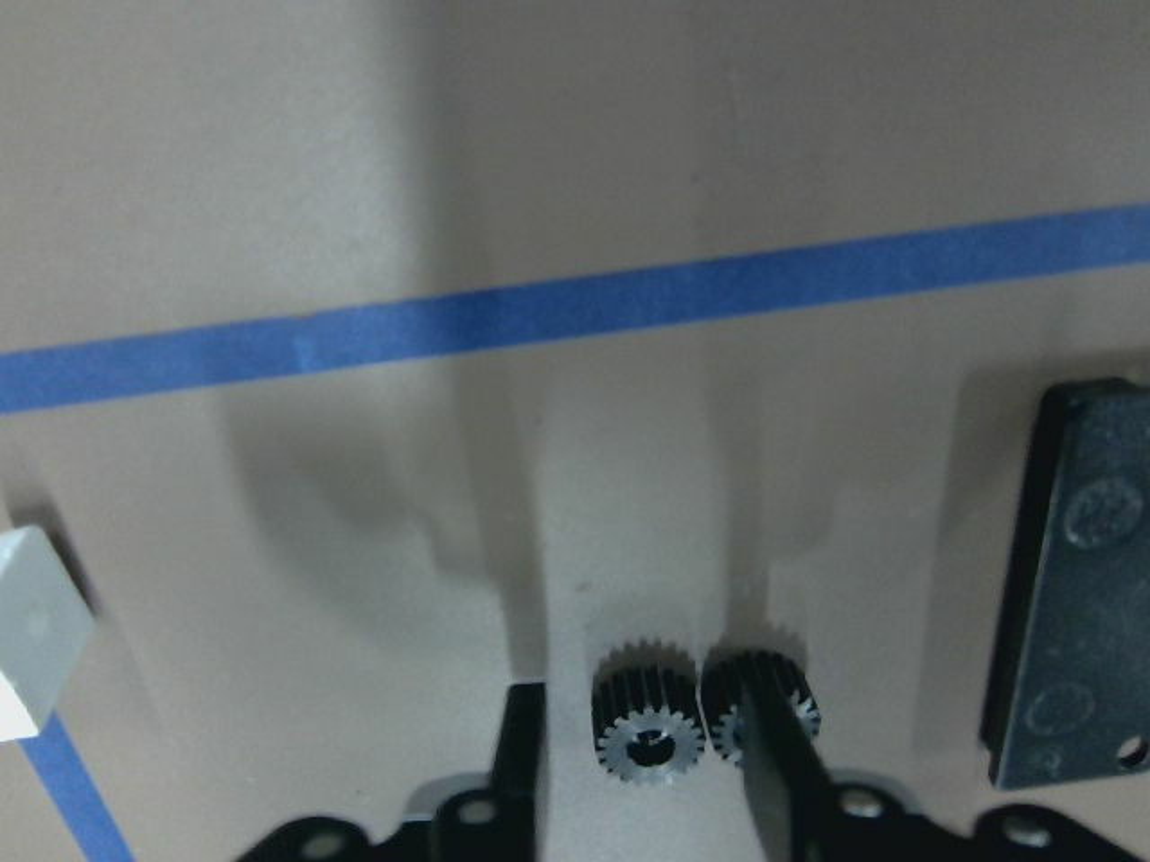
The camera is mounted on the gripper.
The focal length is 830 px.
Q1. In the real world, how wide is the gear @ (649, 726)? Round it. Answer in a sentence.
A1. The span of the gear @ (649, 726) from edge to edge is 2 centimeters.

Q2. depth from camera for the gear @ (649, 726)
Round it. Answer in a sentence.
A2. The distance from the camera to the gear @ (649, 726) comes out to 16 centimeters.

